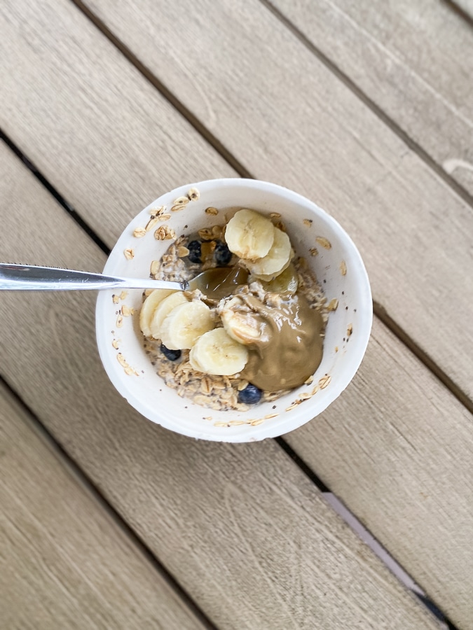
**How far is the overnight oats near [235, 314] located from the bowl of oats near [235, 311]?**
0.3 centimetres.

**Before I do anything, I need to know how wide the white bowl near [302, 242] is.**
13.3 centimetres.

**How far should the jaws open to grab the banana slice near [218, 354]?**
2.9 centimetres.

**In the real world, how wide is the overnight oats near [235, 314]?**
10.3 centimetres.

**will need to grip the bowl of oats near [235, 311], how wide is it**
13.6 centimetres.

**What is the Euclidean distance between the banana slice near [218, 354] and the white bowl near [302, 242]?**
7.5 centimetres.

